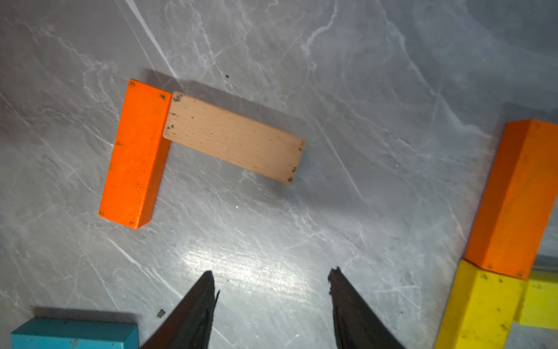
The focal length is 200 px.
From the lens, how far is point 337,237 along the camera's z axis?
141 mm

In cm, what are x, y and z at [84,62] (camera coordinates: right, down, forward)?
(-13.5, -7.2, 13.9)

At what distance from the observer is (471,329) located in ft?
0.418

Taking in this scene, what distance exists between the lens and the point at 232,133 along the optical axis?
124 mm

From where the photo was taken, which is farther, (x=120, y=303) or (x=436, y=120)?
(x=120, y=303)

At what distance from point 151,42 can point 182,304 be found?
15.2cm

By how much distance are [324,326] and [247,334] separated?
0.059 m

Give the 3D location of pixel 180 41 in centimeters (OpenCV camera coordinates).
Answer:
(-6.4, -8.3, 13.5)

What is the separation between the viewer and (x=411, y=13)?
0.126m

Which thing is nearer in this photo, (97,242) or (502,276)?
(502,276)

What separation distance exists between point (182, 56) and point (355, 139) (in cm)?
13.1

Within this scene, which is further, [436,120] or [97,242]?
[97,242]

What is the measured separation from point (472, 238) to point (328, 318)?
113 mm

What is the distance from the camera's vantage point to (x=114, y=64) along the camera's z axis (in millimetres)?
138

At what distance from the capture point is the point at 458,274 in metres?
0.136

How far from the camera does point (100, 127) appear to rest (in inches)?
5.63

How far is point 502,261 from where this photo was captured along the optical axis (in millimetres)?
123

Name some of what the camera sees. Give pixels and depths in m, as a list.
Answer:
- tan block [235, 137]: 0.124 m
- orange block [135, 154]: 0.128 m
